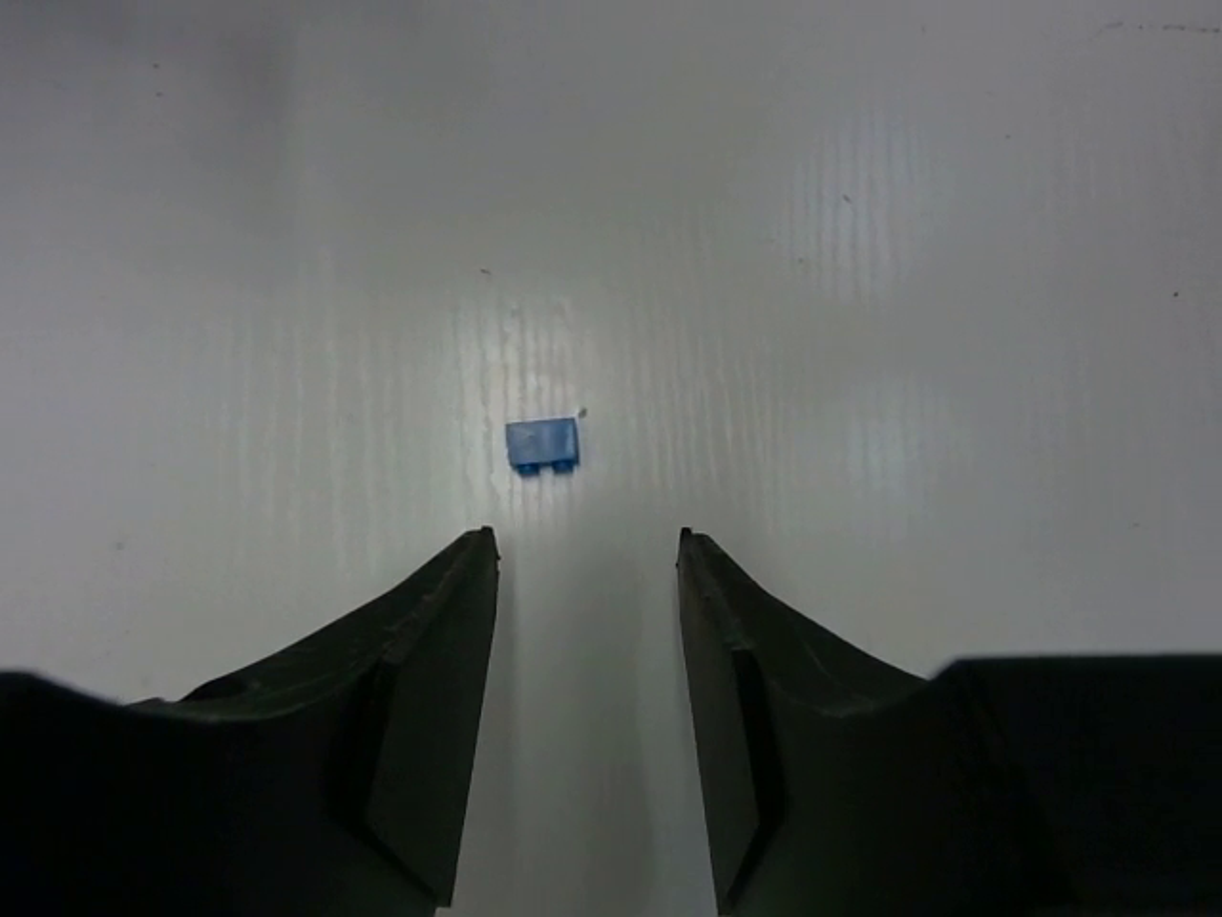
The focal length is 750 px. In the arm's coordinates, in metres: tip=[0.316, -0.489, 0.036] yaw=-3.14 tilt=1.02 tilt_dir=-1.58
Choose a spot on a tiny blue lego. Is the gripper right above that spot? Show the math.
Tiny blue lego: at (541, 444)
Going straight down, the gripper lands at: (587, 555)
Gap right in the image ≈ -0.010 m
Gap up in the image ≈ 0.024 m
Image right, in the arm's axes = (cos(yaw), sin(yaw)) = (cos(-3.14), sin(-3.14)) = (-1.000, -0.002)
Image up, in the arm's axes = (-sin(yaw), cos(yaw)) = (0.002, -1.000)
Move = gap right × image right + gap up × image up = -0.010 × (-1.000, -0.002) + 0.024 × (0.002, -1.000) = (0.010, -0.024) m
New position = tip + move = (0.316, -0.489) + (0.010, -0.024) = (0.326, -0.513) m
Length of the move = √(0.010² + (-0.024)²) = 0.026 m
Lined up (within 0.02 m)? 0.026 ≥ 0.02, so no
